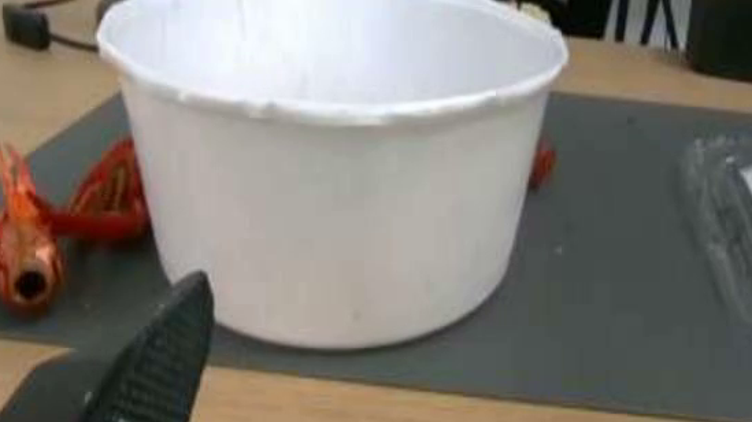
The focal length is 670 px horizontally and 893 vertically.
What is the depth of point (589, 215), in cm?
42.2
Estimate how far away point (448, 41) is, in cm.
42.1
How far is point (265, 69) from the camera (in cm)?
41.9
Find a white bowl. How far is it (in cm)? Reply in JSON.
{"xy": [334, 151], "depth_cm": 24.2}
